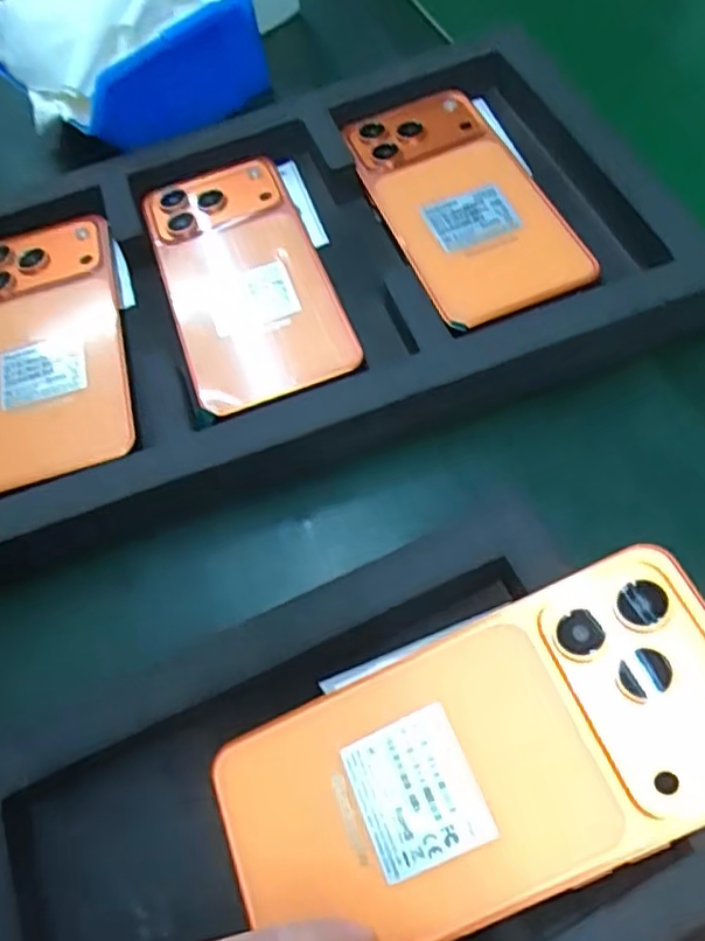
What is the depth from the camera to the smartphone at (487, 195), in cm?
37.1
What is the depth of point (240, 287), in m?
0.354
